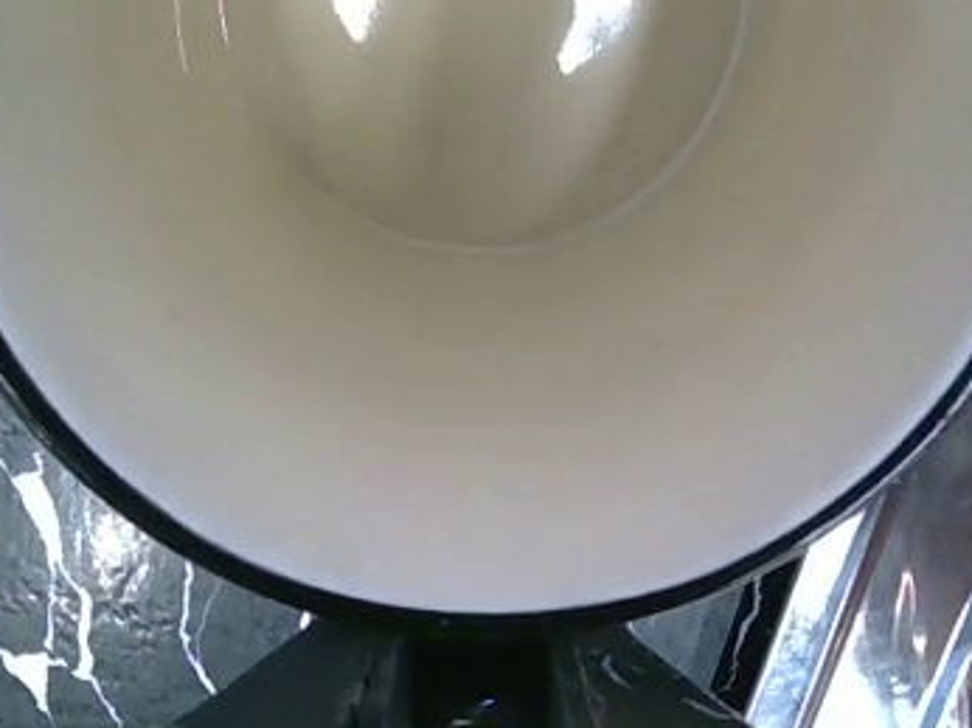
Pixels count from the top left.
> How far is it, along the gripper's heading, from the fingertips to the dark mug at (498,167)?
0.039 m.
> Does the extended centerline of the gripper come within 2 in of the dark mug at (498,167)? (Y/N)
Y.
